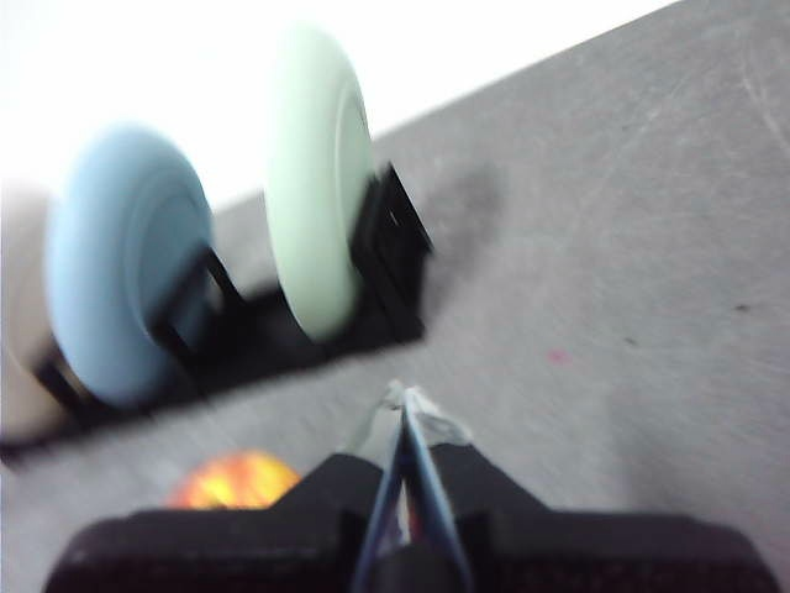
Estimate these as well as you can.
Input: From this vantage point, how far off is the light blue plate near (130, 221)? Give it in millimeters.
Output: 355
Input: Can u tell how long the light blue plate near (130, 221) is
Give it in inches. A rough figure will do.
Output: 7
